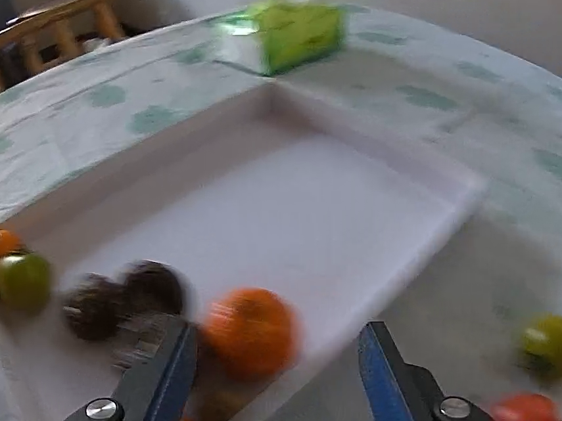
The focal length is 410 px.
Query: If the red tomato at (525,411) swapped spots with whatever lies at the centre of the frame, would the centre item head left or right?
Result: Right
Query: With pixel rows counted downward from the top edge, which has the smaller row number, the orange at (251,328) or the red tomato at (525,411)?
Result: The orange
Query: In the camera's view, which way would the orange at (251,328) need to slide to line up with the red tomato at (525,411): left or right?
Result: Right
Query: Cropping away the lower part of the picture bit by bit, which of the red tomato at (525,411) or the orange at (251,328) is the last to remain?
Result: The orange
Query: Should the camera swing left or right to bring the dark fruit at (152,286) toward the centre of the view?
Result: Left
